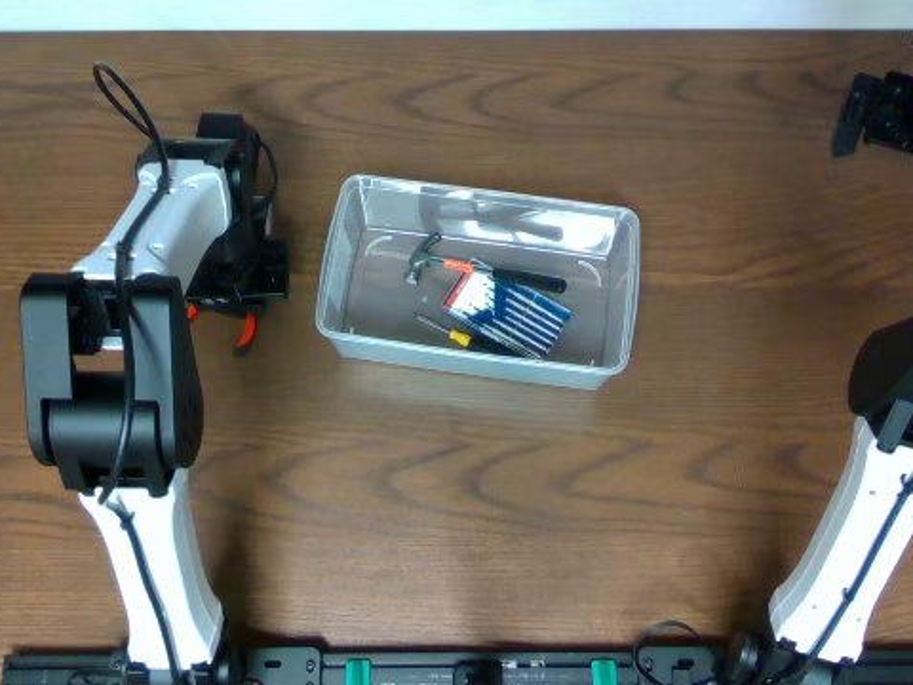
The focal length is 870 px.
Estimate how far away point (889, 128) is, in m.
0.722
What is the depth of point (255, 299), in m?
0.879
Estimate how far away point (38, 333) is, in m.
0.525
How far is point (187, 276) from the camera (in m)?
0.624
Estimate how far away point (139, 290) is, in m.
0.526
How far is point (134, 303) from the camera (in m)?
0.521
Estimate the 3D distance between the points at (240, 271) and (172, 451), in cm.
31.8
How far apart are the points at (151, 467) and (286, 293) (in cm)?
34.0
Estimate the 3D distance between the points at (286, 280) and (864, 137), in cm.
53.7
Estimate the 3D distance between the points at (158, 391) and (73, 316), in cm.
8.3
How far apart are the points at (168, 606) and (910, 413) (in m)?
0.533
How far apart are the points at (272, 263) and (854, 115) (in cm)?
55.1
